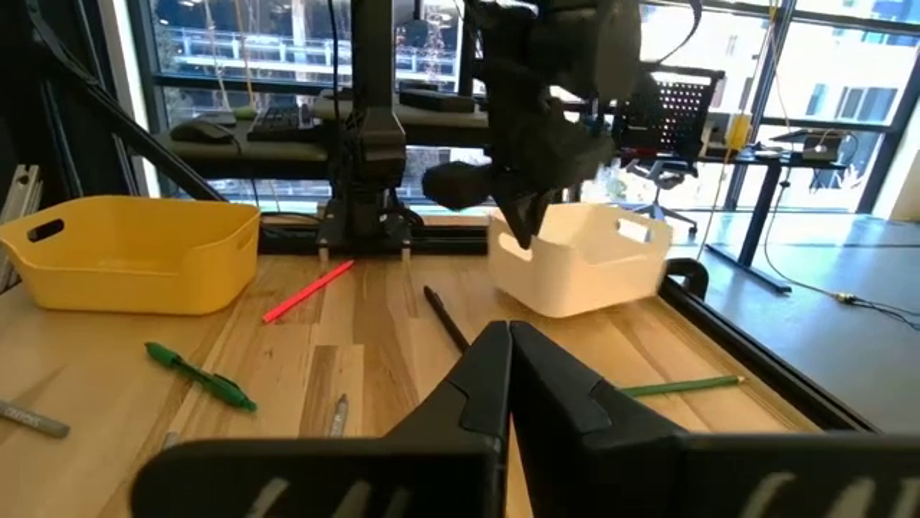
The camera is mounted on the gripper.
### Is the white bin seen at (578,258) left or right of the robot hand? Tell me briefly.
To grasp the white bin seen at (578,258), the jaws have to slide right.

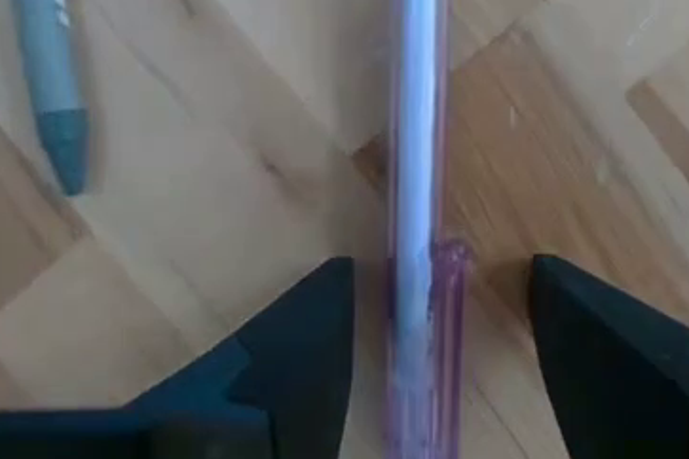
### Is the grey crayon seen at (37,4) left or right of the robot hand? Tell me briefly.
To grasp the grey crayon seen at (37,4), the jaws have to slide left.

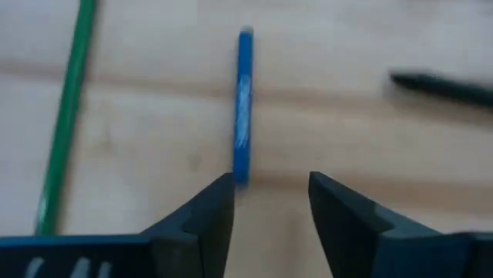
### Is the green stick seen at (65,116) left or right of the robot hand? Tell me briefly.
To grasp the green stick seen at (65,116), the jaws have to slide left.

